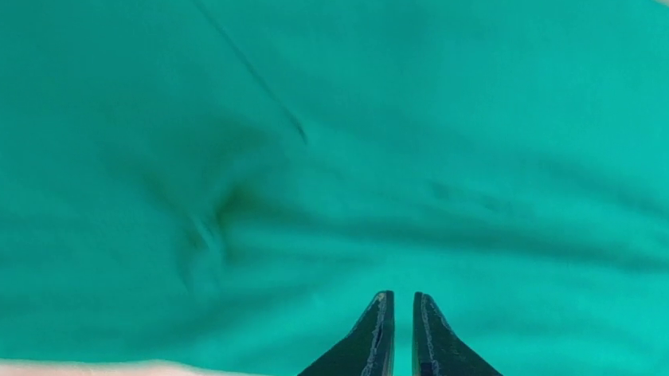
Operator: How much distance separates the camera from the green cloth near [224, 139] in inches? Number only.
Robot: 7.5
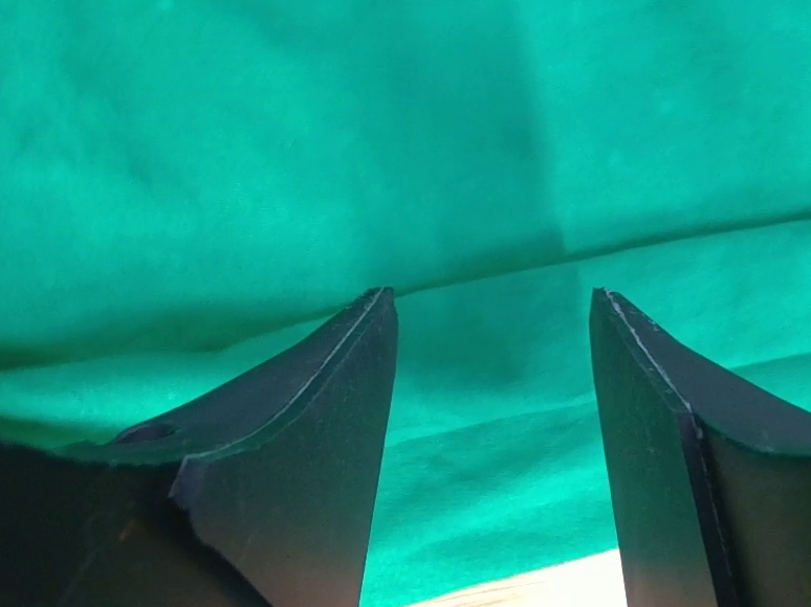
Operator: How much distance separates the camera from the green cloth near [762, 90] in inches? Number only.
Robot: 6.8
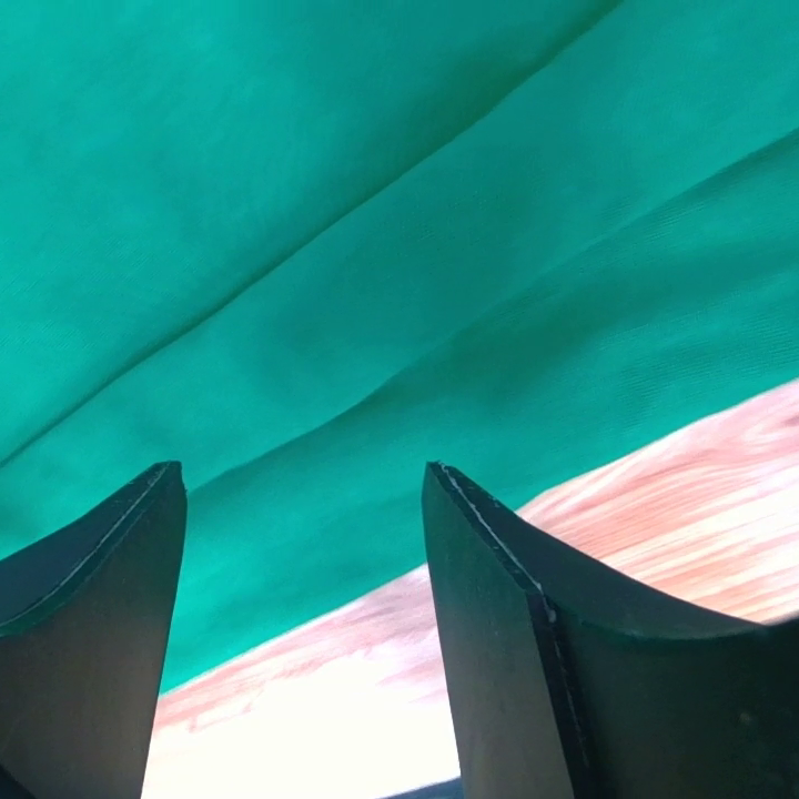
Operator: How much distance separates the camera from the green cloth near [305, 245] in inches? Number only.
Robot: 6.6
